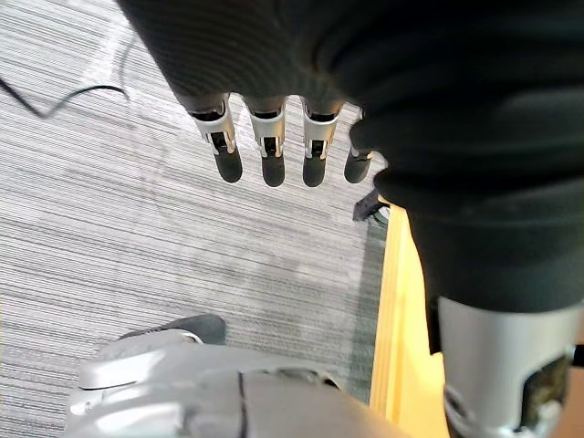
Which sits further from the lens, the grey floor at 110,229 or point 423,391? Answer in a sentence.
Given point 423,391 and the grey floor at 110,229, the farther one from the lens is the grey floor at 110,229.
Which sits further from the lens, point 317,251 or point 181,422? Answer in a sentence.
Given point 181,422 and point 317,251, the farther one from the lens is point 317,251.
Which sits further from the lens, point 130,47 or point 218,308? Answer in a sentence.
Given point 218,308 and point 130,47, the farther one from the lens is point 130,47.
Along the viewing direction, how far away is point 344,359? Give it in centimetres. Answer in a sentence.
Point 344,359 has a depth from the camera of 58.2 cm.
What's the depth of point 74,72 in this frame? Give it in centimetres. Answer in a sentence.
From the lens, point 74,72 is about 58.4 cm away.
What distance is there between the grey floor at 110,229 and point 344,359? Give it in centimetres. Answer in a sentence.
distance from the grey floor at 110,229 to point 344,359 is roughly 53.7 cm
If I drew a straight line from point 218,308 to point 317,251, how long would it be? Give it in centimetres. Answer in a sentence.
The actual distance between point 218,308 and point 317,251 is close to 24.5 cm.
